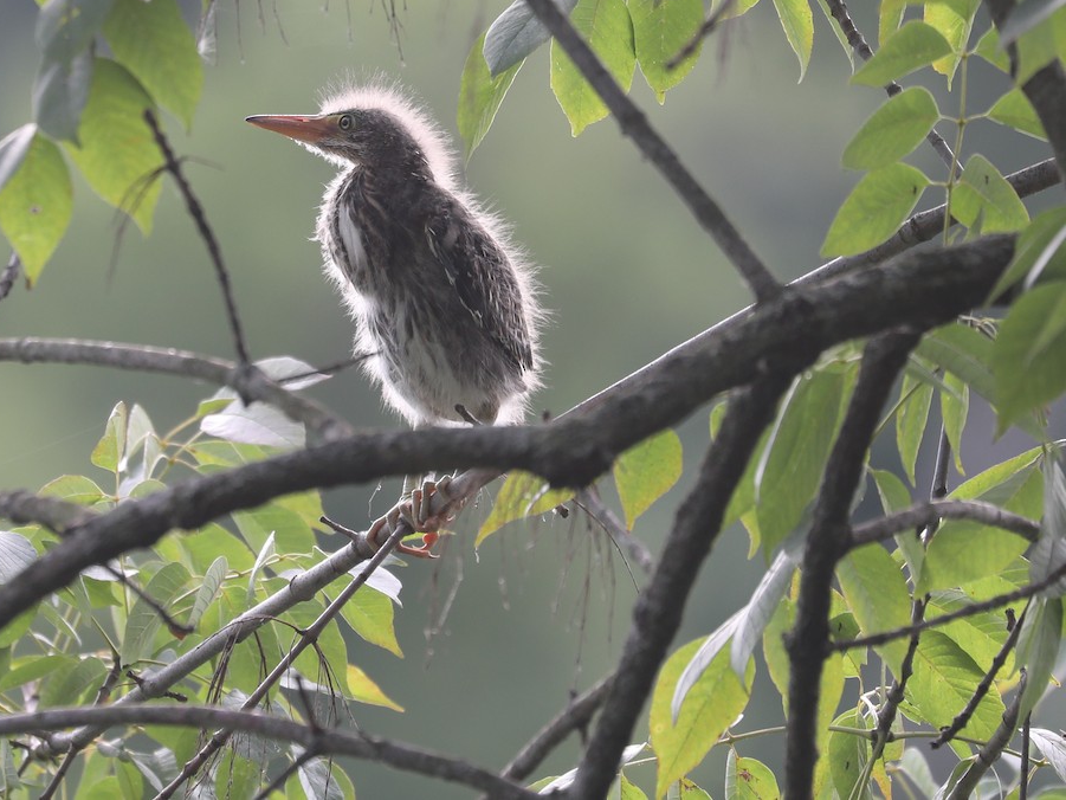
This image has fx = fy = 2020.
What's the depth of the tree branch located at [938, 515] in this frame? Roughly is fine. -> 0.99 m.
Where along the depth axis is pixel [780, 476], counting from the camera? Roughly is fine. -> 0.98 m.
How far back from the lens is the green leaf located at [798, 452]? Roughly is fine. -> 0.98 m.
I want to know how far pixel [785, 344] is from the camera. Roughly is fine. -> 0.91 m.
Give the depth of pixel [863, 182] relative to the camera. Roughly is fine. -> 1.02 m.
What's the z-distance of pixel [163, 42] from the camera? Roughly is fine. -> 0.95 m.
